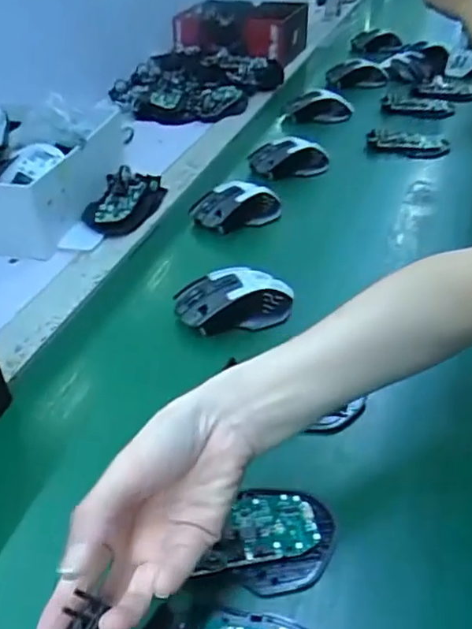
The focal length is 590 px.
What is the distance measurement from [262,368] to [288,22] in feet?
3.411

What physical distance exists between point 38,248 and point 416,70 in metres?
0.777

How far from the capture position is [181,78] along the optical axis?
1.088m

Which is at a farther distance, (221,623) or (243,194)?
(243,194)

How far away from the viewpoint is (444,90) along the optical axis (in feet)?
3.484

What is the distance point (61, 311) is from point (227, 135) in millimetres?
478

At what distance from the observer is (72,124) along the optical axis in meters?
0.763

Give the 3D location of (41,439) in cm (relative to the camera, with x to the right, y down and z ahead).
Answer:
(-15.8, 10.2, 46.4)

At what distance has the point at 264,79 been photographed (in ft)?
3.586

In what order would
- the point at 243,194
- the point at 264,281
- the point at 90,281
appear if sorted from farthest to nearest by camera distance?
the point at 243,194 → the point at 90,281 → the point at 264,281

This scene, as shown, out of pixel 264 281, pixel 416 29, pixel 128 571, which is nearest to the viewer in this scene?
pixel 128 571

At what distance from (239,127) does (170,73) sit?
0.736ft

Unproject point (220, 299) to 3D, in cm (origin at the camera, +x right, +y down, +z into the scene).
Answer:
(-1.5, -1.2, 53.4)

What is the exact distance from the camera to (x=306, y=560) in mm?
355

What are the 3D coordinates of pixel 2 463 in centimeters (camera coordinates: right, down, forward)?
(-17.8, 11.4, 43.3)

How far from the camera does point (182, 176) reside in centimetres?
83.2

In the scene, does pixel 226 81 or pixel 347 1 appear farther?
pixel 347 1

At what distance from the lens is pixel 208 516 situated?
0.964 ft

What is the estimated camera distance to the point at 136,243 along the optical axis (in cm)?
68.6

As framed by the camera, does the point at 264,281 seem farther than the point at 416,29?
No

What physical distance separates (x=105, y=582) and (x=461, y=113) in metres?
0.931

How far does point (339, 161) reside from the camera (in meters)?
0.838

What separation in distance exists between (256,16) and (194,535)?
1132 mm
